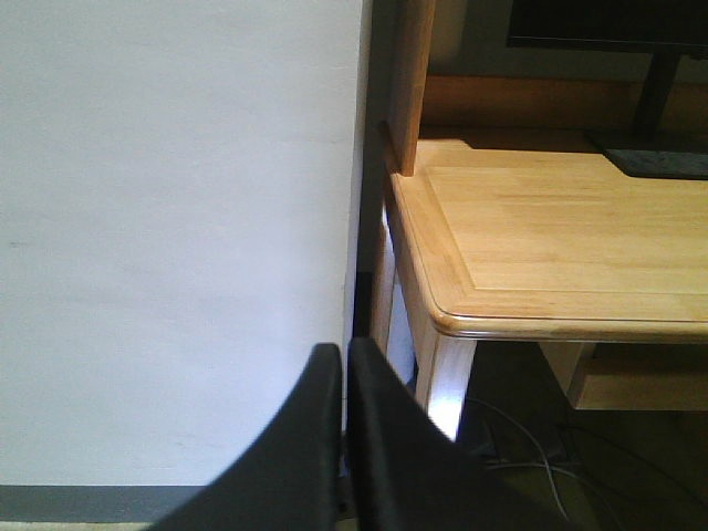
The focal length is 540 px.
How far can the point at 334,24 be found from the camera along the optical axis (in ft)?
2.031

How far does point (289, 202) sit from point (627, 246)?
0.379 m

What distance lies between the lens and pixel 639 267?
21.46 inches

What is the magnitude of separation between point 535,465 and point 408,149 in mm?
876

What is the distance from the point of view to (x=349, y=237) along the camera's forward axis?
0.764 m

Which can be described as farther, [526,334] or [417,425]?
[526,334]

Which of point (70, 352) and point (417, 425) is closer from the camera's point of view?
point (417, 425)

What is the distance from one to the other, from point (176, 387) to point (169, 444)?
122 millimetres

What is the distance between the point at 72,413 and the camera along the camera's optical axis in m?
0.907

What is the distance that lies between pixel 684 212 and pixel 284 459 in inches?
28.06

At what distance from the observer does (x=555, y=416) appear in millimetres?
1358

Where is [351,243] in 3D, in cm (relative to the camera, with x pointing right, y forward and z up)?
(1.4, 76.9, -0.2)

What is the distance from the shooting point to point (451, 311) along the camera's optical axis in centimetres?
47.2

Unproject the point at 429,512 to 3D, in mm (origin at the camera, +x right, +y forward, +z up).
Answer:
(10, 60, -30)

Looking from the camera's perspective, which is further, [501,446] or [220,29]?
[501,446]

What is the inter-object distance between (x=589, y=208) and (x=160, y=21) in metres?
0.524

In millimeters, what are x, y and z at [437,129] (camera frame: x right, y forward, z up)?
(155, 887, 182)

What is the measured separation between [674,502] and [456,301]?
1.038m

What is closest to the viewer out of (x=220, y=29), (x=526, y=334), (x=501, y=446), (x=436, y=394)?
(x=526, y=334)

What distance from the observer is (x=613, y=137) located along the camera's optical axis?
0.862 m

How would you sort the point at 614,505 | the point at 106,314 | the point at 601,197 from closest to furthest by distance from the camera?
the point at 601,197 < the point at 106,314 < the point at 614,505

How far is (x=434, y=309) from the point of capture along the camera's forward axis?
47.9 cm

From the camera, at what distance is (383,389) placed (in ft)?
0.312
